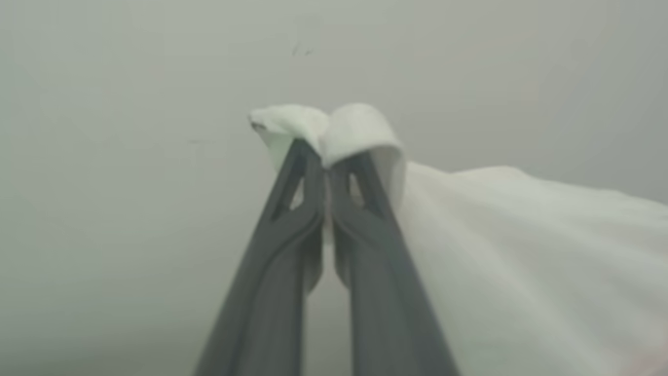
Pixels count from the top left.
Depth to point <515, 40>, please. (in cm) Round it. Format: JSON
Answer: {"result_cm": 47}
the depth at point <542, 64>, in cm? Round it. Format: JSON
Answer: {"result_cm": 48}
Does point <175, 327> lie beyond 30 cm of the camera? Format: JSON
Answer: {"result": true}
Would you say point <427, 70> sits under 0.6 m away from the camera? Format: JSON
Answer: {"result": true}
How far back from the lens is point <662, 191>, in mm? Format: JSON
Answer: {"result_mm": 570}
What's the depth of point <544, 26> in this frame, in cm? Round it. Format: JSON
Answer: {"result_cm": 46}
